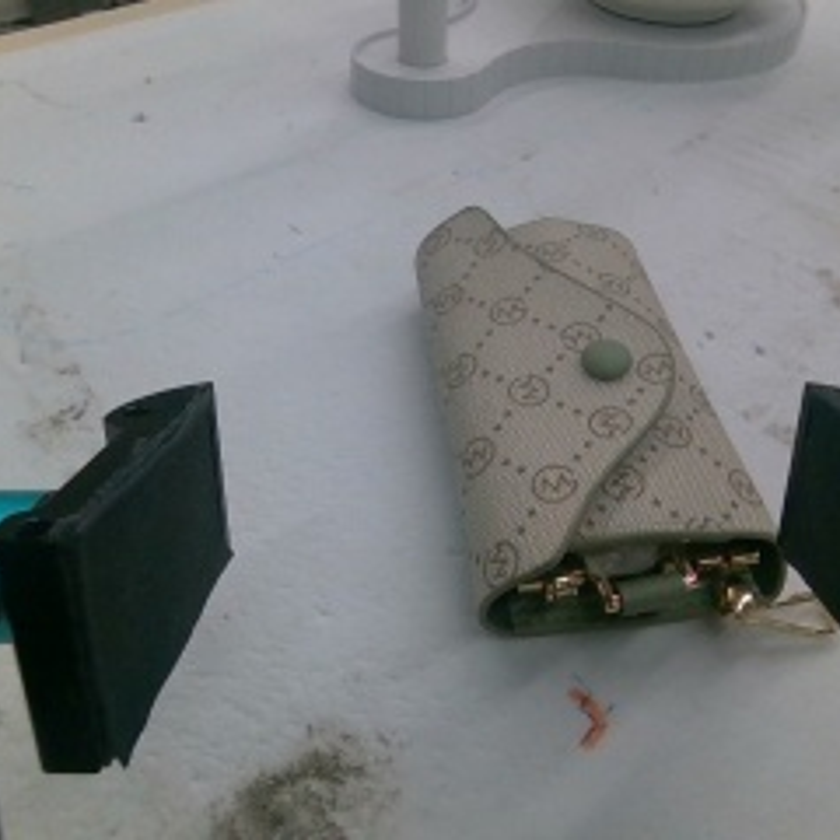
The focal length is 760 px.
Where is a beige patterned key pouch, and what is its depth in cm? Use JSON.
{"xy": [614, 516], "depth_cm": 14.0}
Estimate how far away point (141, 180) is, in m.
0.263
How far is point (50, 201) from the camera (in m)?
0.251
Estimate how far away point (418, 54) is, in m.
0.299
